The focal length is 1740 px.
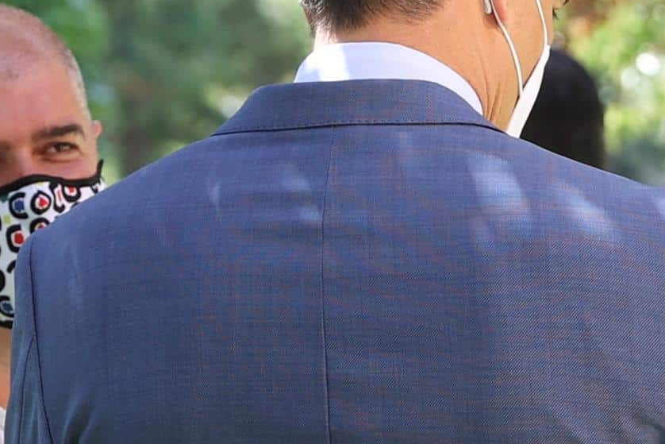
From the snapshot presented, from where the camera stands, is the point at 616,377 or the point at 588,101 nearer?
the point at 616,377

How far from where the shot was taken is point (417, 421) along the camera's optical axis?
175cm

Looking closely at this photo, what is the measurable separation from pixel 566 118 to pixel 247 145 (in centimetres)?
203

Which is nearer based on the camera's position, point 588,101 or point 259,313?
point 259,313

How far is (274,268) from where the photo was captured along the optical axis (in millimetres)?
1808

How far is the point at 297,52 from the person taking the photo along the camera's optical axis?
3352cm

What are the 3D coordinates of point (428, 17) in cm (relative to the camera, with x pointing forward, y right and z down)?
(194, 11, -23)

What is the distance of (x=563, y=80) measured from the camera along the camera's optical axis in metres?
3.86

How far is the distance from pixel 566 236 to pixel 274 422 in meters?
0.36

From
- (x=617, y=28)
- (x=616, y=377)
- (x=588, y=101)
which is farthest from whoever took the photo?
(x=617, y=28)

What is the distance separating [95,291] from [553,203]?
51 cm

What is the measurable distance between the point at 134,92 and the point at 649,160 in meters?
10.3

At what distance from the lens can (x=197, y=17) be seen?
3124cm

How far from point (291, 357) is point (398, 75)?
1.14 ft

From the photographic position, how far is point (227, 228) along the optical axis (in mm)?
1848

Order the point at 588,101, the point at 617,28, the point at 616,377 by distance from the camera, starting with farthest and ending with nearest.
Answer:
the point at 617,28, the point at 588,101, the point at 616,377

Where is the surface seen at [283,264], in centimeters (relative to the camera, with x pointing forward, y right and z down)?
(181, -5, 4)

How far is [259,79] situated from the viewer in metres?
33.0

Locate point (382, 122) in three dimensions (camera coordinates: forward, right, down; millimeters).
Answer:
(1878, 54, -107)

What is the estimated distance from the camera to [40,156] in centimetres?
319

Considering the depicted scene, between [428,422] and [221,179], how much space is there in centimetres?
36

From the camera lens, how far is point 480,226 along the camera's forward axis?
5.84ft

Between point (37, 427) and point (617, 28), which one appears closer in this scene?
point (37, 427)
